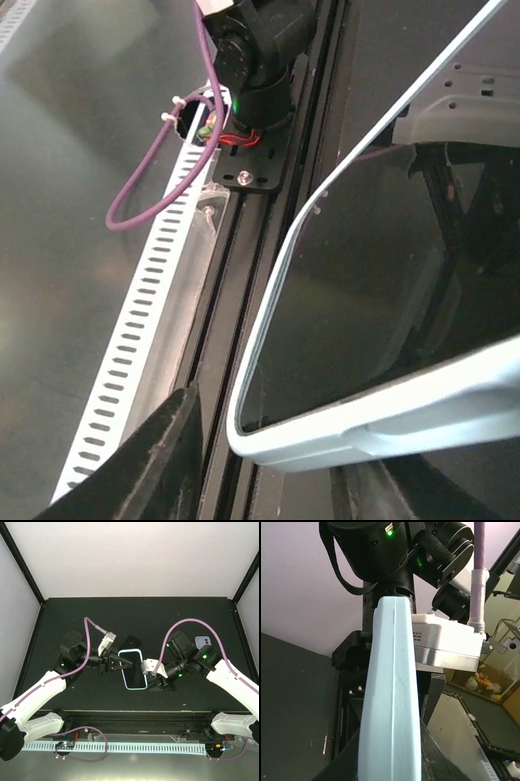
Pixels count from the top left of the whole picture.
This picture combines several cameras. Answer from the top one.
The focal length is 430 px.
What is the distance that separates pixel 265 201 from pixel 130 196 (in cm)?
14.8

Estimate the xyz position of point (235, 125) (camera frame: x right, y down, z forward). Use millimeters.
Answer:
(-26, -143, 450)

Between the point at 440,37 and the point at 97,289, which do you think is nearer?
the point at 97,289

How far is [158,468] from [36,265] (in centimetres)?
42.5

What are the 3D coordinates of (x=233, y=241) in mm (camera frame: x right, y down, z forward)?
(-26, -18, 409)

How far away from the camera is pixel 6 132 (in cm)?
53.1

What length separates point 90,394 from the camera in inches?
14.10

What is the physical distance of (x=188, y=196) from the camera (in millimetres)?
442

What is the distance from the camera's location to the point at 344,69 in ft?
1.640

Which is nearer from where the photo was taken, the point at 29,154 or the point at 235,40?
the point at 235,40

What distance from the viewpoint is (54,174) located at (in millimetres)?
485

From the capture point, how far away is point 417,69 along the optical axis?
48.2cm

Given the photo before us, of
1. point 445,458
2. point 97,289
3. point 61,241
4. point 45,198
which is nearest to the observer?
point 445,458

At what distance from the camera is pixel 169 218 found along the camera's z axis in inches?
17.03

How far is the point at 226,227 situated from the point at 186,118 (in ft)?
0.543

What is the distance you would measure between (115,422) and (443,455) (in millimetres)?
254

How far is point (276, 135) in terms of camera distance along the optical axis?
1.453 ft

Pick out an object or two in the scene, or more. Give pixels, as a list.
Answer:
- screen (398,270)
